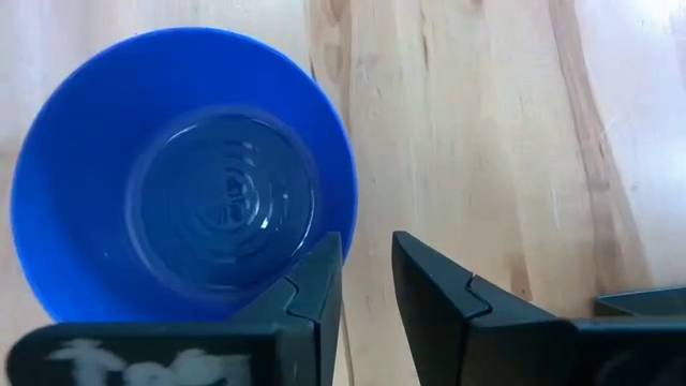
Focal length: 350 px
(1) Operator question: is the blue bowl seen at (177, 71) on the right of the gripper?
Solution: no
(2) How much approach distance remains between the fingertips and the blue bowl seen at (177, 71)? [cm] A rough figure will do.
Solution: roughly 5 cm
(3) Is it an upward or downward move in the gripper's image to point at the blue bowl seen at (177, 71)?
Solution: up
